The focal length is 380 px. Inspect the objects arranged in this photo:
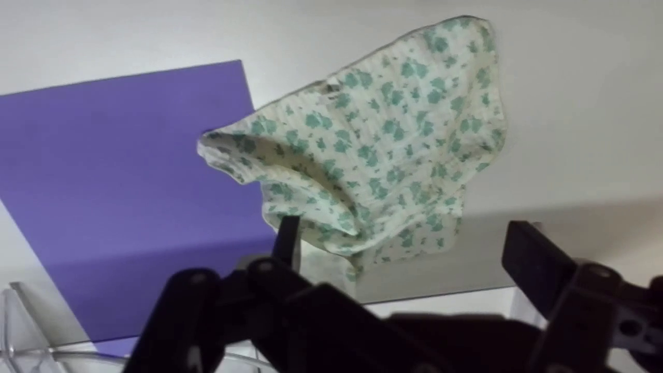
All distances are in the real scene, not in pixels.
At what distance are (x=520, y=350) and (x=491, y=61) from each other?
0.342m

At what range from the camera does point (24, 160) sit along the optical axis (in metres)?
0.357

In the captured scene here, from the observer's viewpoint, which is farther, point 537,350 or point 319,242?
point 319,242

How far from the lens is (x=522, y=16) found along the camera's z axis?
0.361 meters

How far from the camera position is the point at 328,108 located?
36.5cm

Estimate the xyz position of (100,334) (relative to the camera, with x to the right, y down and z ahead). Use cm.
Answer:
(-28.5, 17.9, 46.5)

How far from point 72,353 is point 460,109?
0.538 metres

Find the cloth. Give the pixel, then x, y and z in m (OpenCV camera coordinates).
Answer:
[398,129], at (0.067, -0.061, 0.393)

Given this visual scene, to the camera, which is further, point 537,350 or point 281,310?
point 281,310

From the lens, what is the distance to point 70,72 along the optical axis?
0.328 metres

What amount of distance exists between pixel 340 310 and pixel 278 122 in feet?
0.994

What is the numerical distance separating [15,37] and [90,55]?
0.055 meters

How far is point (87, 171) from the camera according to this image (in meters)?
0.369

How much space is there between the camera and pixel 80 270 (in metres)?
0.419

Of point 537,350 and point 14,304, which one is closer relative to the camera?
point 537,350

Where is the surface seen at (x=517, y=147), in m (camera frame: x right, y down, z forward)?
(0.206, -0.045, 0.426)

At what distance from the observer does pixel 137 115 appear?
13.87 inches

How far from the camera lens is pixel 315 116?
37.4 centimetres
